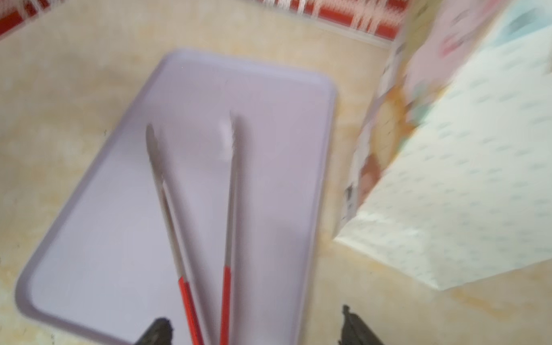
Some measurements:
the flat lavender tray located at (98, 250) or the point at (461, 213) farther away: the flat lavender tray located at (98, 250)
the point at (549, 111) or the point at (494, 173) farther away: the point at (494, 173)
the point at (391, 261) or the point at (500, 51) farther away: the point at (391, 261)
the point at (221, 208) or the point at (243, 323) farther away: the point at (221, 208)
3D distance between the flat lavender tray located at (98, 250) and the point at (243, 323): 0.164 m
